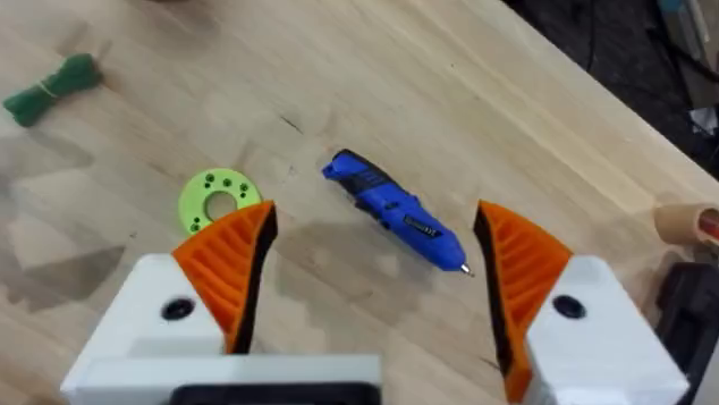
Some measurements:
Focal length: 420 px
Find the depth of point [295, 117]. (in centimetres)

approx. 51.1 centimetres

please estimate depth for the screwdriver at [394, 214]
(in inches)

approx. 19.1 inches

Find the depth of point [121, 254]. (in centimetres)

approx. 46.8 centimetres

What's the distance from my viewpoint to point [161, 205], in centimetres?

approx. 47.8 centimetres

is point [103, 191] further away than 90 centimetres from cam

no

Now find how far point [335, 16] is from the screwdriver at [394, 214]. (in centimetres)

approx. 26.5 centimetres

